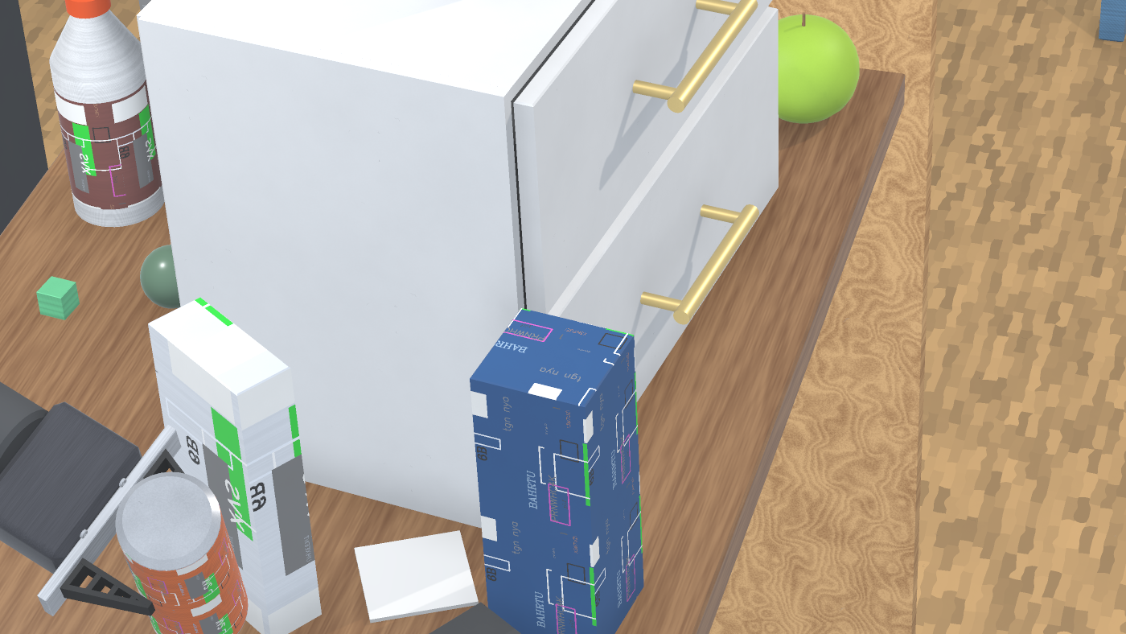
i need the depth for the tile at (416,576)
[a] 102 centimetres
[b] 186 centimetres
b
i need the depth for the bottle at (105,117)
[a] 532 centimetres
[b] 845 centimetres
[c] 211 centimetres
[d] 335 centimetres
c
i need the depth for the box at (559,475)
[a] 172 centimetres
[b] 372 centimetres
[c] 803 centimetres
a
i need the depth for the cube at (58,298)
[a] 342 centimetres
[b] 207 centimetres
b
